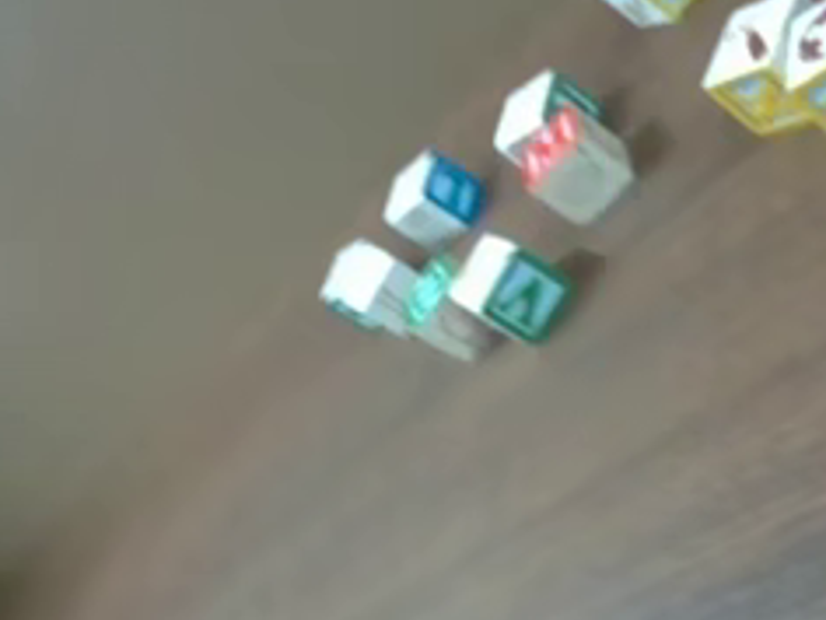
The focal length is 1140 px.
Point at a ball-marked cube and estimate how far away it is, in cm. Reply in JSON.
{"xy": [743, 82], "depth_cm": 35.4}
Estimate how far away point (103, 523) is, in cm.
86.4
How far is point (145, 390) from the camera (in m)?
0.873
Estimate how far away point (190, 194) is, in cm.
72.4
